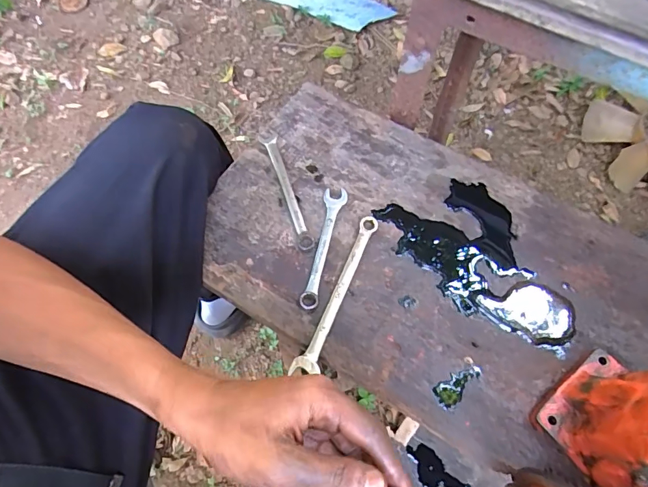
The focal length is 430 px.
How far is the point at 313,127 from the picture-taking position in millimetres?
523

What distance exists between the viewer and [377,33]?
1246mm

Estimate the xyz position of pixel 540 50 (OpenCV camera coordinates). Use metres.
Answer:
(0.197, -0.175, 0.391)

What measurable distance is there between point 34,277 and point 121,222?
0.080m

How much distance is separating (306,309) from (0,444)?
0.268 meters

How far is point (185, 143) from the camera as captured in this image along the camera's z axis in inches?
15.03

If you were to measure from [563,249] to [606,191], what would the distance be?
69.6 centimetres

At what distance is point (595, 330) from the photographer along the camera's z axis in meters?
0.416

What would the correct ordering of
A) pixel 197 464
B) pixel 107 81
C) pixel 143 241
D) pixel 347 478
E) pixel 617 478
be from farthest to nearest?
1. pixel 107 81
2. pixel 197 464
3. pixel 143 241
4. pixel 617 478
5. pixel 347 478

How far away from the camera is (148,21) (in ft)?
3.958

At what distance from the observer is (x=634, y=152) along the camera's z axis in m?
1.025

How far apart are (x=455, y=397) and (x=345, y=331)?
0.116 meters

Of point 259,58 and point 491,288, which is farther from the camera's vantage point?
point 259,58

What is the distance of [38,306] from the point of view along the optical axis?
0.291m

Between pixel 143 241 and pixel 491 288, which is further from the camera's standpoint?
pixel 491 288

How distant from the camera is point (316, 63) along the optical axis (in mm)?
1227

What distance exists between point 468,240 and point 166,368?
0.327 meters

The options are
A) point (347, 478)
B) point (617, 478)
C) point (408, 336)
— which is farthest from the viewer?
point (408, 336)

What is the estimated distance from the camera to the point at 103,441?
377 millimetres

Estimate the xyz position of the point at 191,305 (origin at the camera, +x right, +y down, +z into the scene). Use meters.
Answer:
(-0.131, 0.061, 0.426)

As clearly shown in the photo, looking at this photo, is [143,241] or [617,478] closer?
[617,478]

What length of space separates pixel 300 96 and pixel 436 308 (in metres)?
0.309

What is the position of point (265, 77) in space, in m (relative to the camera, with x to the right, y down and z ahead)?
(-0.160, -0.451, 1.173)
